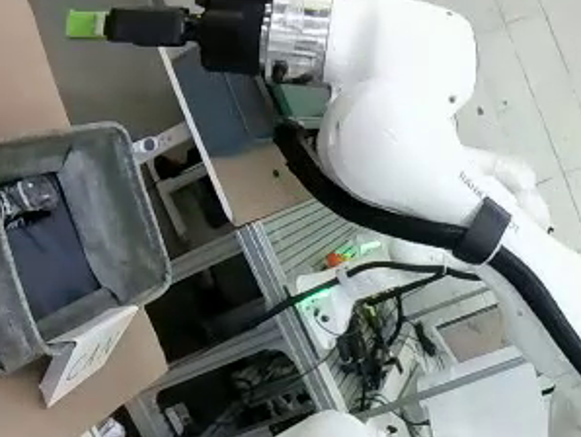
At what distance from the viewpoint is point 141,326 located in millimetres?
963

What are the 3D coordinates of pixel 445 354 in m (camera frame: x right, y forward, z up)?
(0.644, 2.861, -0.562)

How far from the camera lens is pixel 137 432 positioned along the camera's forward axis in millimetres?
2055

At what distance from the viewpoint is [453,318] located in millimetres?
2986

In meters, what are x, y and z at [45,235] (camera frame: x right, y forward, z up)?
(-0.303, 0.842, -0.013)

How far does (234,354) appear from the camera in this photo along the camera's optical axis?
6.337ft

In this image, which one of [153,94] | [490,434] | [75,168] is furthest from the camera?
[153,94]

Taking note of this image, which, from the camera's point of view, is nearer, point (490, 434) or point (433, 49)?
point (433, 49)

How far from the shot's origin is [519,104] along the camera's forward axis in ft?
10.26

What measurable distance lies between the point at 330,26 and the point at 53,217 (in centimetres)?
47.2

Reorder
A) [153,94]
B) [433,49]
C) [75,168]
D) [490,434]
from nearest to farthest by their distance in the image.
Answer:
1. [433,49]
2. [75,168]
3. [490,434]
4. [153,94]

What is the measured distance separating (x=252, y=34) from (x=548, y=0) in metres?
2.83

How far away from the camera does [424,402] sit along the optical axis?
79.79 inches

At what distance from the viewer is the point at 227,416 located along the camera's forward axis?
233.9 cm

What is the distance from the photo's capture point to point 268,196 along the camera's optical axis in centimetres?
208.1

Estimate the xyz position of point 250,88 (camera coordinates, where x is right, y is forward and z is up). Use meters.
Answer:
(-0.114, 1.923, 0.356)

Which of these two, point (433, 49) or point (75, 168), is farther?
point (75, 168)

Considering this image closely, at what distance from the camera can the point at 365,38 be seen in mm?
556

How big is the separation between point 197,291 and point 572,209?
69.98 inches

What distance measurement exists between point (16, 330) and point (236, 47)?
33.7 centimetres

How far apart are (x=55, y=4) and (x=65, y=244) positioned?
221.0 cm

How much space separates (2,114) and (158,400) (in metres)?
1.46

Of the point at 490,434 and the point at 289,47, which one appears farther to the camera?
the point at 490,434
